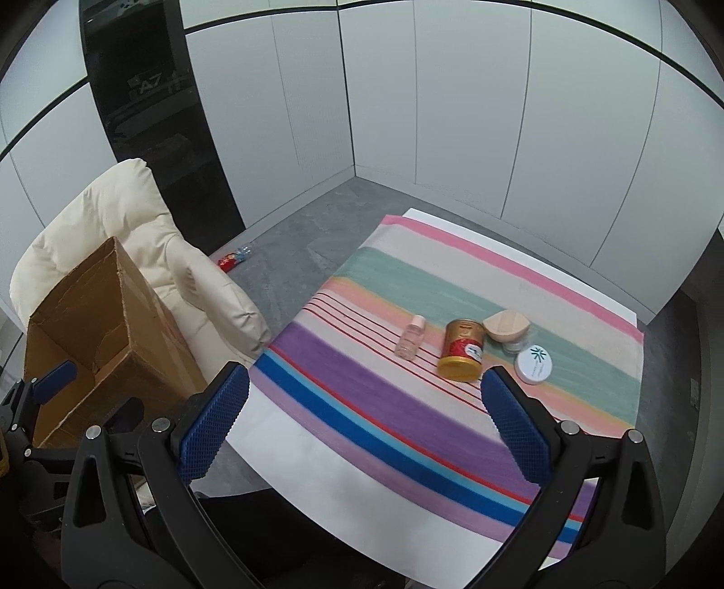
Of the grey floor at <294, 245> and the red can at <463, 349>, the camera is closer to the red can.
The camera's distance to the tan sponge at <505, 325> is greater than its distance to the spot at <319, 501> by 9.7 cm.
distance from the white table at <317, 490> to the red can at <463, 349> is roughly 23.8 cm
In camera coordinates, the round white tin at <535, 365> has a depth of 31.3 cm.
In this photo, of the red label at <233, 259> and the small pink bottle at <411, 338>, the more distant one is the red label.
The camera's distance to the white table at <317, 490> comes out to 25.5 cm.
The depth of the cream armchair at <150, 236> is 47.2 cm.
